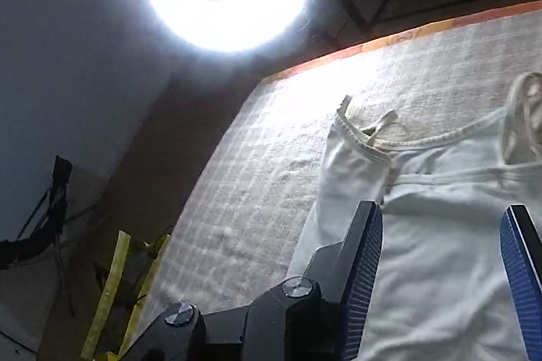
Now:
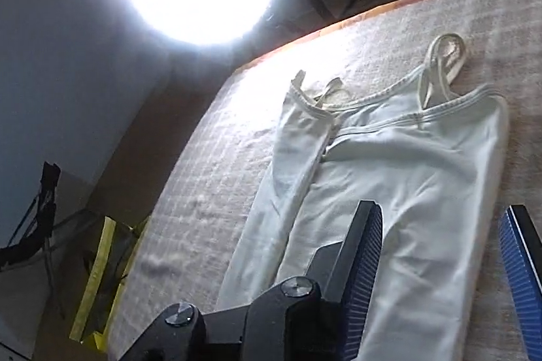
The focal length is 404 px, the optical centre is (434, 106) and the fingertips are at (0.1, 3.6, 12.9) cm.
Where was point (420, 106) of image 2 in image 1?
[501, 159]
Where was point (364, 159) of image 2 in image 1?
[433, 217]
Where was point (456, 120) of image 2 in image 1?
out of view
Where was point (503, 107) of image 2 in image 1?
out of view
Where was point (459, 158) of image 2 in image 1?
out of view
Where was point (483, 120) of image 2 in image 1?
out of view
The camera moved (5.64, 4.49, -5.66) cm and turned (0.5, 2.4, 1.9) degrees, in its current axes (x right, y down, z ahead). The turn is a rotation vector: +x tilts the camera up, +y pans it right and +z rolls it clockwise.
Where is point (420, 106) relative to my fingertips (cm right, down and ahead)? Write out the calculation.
In image 1: (501, 159)
Lens distortion: small
With the camera's turn undone = (501, 159) rotated by (-0.5, -2.4, -1.9) degrees = (486, 160)
Shift in x = 486 - 420 = 66 px
Pixels from centre = 486 - 434 = 52 px
Depth = (focal length × move right - pixels from centre × move ahead) / shift = (404 × 5.64 - 52 × (-5.66)) / 66 = (2278.56 - (-294.32)) / 66 = 2572.88 / 66 = 39.0 cm
Right of the camera = (x - centre x) × depth / focal length = (420 - 434) × 39.0 / 404 = -1.4 cm
Down from the camera = (y - centre y) × depth / focal length = (106 - 106) × 39.0 / 404 = 0.0 cm
Offset = (right, down, depth) - fingertips = (-1.4, 0.0, 39.0) - (0.1, 3.6, 12.9) = (-1.5, -3.6, 26.1) cm
Between the fingers? no
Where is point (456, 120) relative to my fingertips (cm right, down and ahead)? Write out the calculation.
In image 1: out of view, so can't triangulate
Estimated depth ≈ 34.5 cm
Right of the camera = (x - centre x) × depth / focal length = (456 - 434) × 34.5 / 404 = 1.9 cm
Down from the camera = (y - centre y) × depth / focal length = (120 - 106) × 34.5 / 404 = 1.2 cm
Offset = (right, down, depth) - fingertips = (1.9, 1.2, 34.5) - (0.1, 3.6, 12.9) = (1.8, -2.4, 21.6) cm
Between the fingers? no
